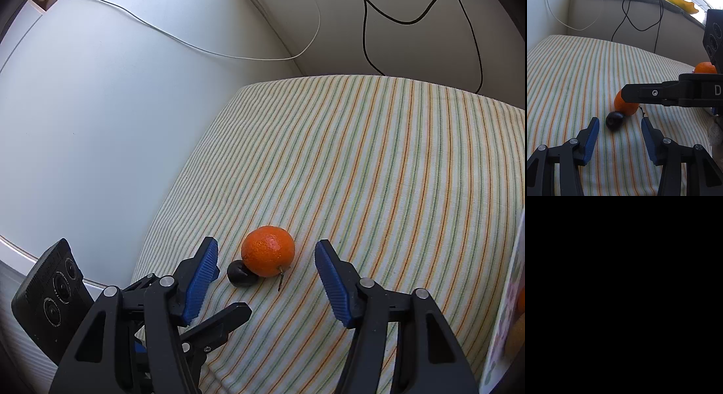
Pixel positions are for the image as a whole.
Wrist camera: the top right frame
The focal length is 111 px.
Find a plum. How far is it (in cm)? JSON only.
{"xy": [614, 121], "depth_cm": 12.0}
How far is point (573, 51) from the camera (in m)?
0.208
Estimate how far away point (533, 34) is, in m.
0.176
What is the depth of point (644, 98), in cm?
10.4
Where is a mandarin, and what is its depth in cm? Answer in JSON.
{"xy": [625, 105], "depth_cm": 12.9}
